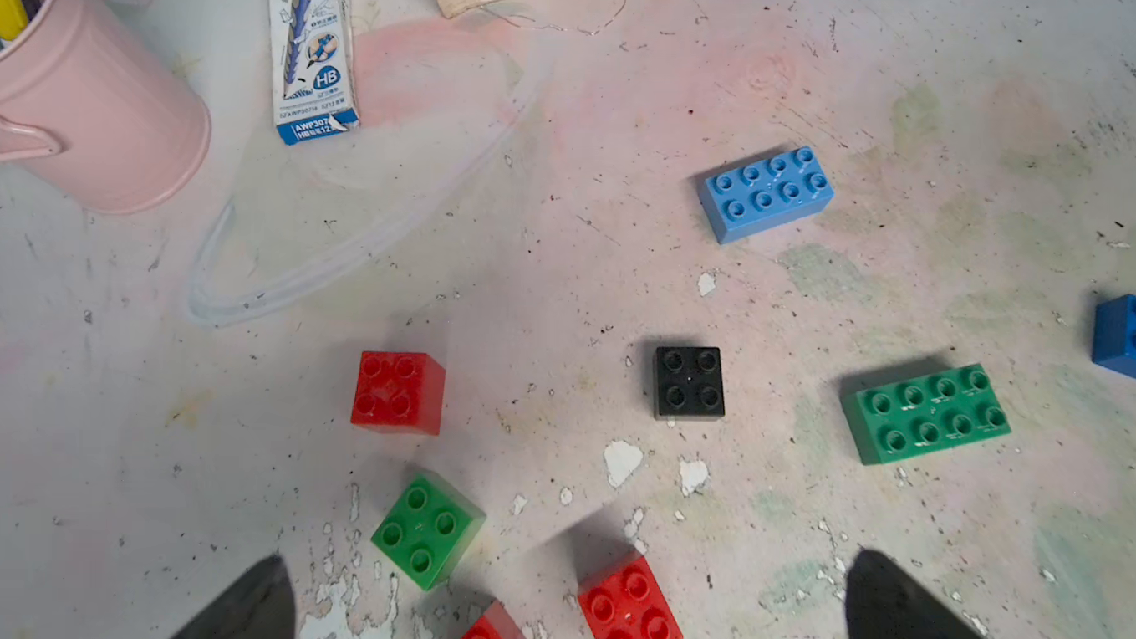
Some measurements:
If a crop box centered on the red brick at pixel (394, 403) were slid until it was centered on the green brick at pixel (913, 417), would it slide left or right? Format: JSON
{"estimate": "right"}
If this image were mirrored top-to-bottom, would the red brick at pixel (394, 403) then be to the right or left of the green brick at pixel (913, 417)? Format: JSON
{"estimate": "left"}
